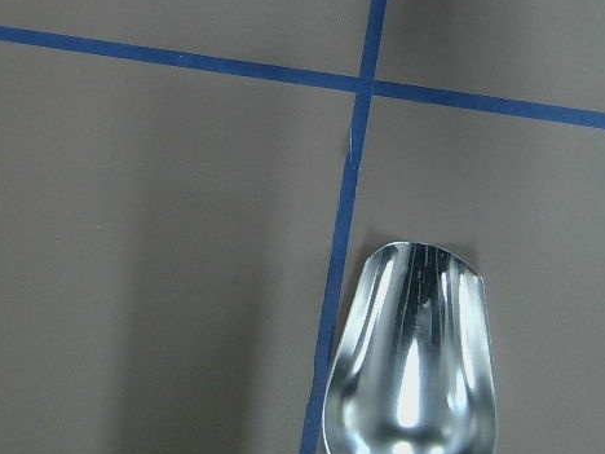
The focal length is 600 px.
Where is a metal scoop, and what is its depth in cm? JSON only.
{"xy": [410, 395], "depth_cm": 34.9}
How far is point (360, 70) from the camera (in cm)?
38.9
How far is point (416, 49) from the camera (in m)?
0.387
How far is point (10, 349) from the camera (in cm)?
39.4
